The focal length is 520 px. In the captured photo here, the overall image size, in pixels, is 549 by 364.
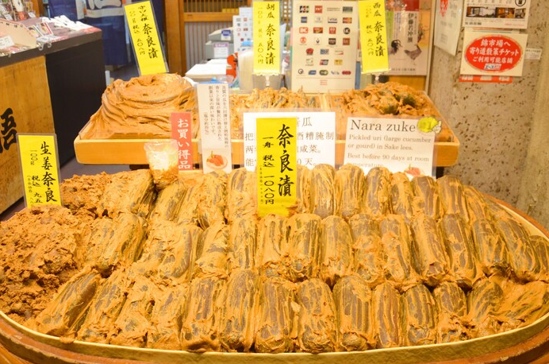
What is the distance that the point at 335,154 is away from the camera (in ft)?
7.81

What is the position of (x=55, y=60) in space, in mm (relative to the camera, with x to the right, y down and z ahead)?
(-2293, -1265, 5431)

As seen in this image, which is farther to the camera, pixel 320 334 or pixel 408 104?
pixel 408 104

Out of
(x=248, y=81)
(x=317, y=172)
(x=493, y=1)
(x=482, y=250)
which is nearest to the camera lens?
(x=482, y=250)

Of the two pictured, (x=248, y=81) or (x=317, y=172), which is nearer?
(x=317, y=172)

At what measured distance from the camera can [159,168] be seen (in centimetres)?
205

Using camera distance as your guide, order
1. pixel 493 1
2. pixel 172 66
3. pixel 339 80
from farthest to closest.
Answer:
pixel 172 66
pixel 339 80
pixel 493 1

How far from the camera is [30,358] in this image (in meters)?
1.43

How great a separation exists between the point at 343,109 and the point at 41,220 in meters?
1.59

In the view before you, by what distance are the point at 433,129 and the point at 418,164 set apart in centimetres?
16

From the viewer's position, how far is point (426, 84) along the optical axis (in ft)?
11.0

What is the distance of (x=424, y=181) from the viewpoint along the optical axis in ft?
6.44

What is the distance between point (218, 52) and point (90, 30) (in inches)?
63.7

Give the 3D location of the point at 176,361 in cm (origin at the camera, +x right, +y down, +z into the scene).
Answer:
(-26, 47, 138)

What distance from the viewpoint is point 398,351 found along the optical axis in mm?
1371

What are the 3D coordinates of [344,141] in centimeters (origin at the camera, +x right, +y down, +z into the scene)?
(32, -19, 237)

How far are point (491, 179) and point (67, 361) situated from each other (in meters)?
2.48

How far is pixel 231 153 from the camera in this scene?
2.33m

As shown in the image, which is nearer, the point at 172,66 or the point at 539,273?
the point at 539,273

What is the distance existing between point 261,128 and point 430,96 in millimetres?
1878

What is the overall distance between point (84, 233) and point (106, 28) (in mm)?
7217

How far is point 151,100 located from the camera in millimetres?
2728

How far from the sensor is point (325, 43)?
3.22m
